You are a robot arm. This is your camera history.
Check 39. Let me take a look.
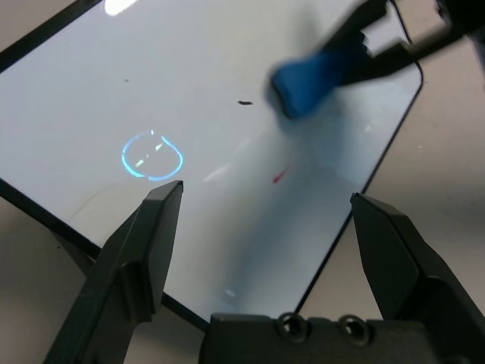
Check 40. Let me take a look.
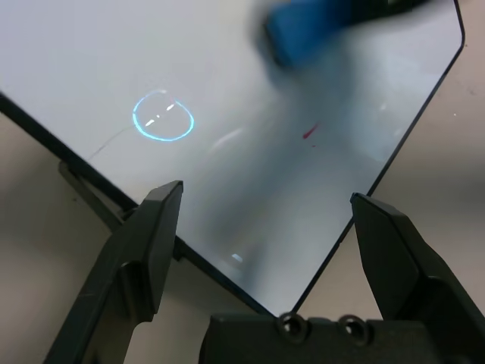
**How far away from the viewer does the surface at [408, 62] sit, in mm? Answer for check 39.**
174 mm

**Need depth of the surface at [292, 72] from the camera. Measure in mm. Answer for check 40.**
193 mm

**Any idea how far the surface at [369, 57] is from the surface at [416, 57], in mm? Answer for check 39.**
26 mm

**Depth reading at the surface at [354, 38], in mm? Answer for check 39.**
188 mm

